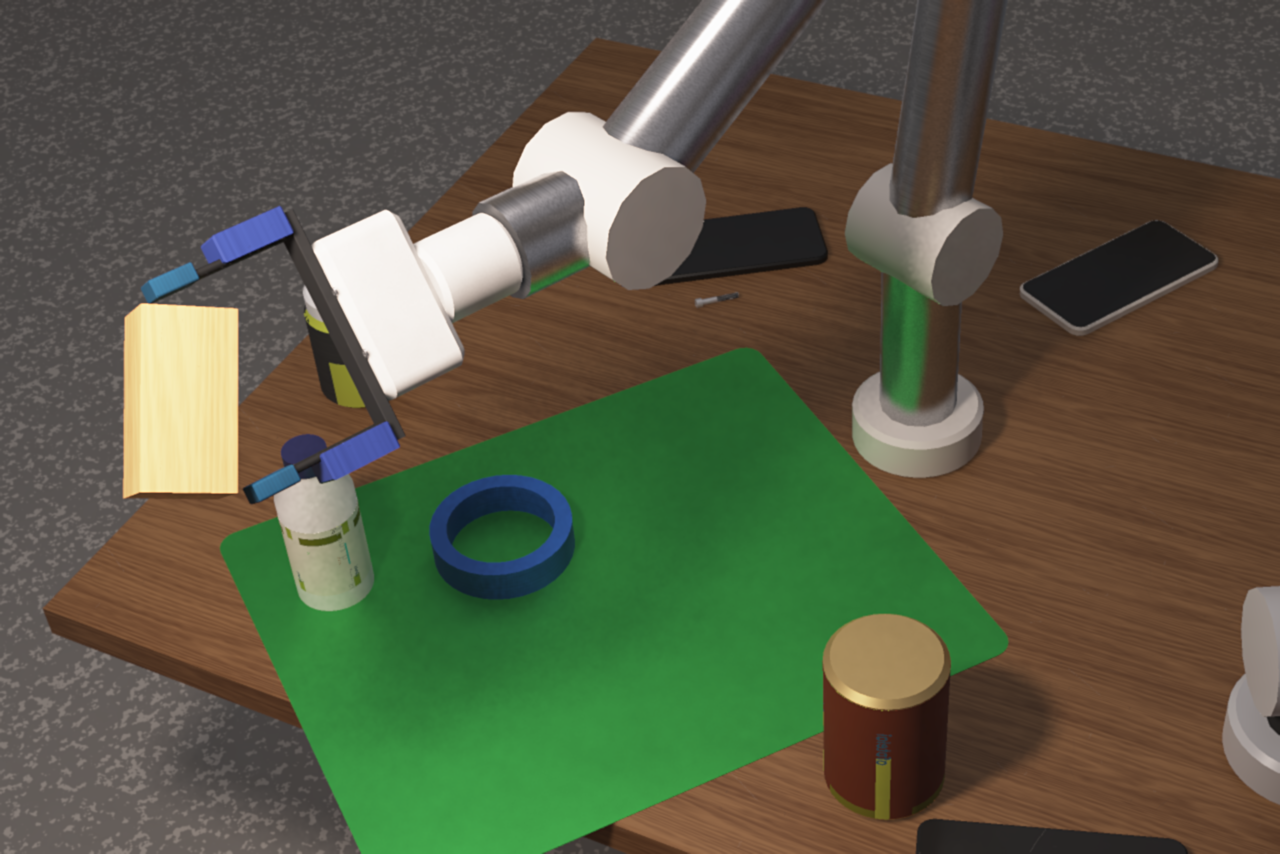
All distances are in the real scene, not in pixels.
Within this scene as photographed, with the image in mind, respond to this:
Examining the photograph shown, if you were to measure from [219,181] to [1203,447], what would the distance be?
181.2 cm

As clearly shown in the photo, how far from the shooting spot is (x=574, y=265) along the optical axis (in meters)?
1.037

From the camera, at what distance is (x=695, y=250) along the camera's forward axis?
1.627 meters

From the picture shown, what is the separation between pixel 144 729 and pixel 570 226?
1.253 metres

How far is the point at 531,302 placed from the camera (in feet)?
5.258

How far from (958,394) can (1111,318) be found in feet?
0.584

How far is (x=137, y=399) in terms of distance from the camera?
0.934 m

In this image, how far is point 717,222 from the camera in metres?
1.654

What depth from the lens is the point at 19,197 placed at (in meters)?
2.878

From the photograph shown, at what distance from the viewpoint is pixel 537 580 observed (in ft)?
4.437

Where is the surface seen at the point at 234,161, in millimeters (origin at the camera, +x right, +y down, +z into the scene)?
(-597, -391, 2911)

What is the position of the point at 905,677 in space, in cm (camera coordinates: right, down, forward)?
(15.2, 14.4, 113.4)

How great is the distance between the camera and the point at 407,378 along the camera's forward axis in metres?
0.989

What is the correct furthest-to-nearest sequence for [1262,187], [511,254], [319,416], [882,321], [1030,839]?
[1262,187] > [319,416] > [882,321] > [1030,839] > [511,254]

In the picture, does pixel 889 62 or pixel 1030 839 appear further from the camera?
pixel 889 62

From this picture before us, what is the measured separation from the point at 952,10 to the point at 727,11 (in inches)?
8.39

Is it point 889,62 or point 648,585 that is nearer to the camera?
point 648,585
